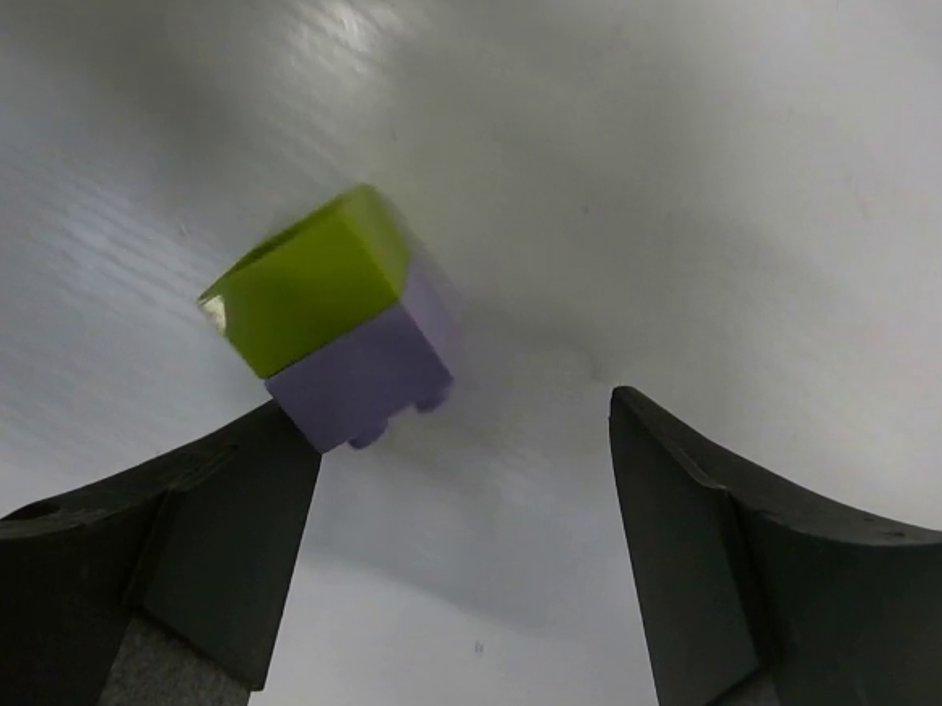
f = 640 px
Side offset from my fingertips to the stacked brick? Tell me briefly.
For the stacked brick: 2.0 cm to the left.

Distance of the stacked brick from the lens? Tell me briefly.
Depth: 11.2 cm.

